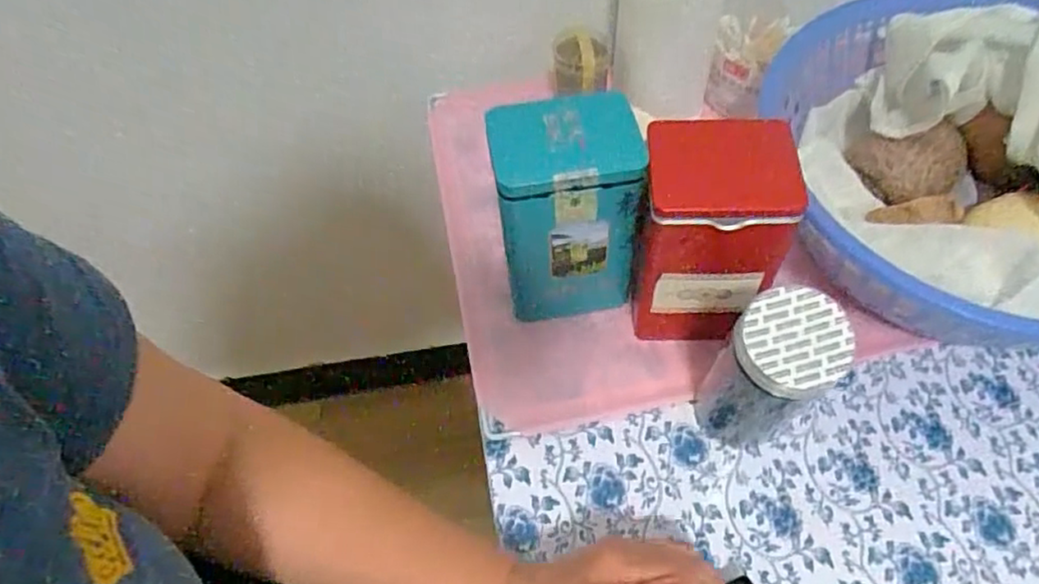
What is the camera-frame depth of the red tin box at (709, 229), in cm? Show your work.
Edges: (719, 118), (719, 339)
True size parallel to the image plane ≈ 14.0 cm
Size in the image = 339 − 118 = 221 px
Focal length ≈ 640 px
Depth = focal length × true size / size in the image = 640 × 14.0 / 221 = 40.5 cm
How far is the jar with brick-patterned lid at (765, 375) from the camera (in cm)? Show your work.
Edges: (696, 420), (843, 308)
True size parallel to the image plane ≈ 10.9 cm
Size in the image = √((843 − 696)² + (420 − 308)²) = 185 px
Depth = focal length × true size / size in the image = 640 × 10.9 / 185 = 37.7 cm
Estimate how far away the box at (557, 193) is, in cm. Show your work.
Edges: (562, 94), (562, 318)
True size parallel to the image plane ≈ 14.5 cm
Size in the image = 318 − 94 = 224 px
Depth = focal length × true size / size in the image = 640 × 14.5 / 224 = 41.4 cm
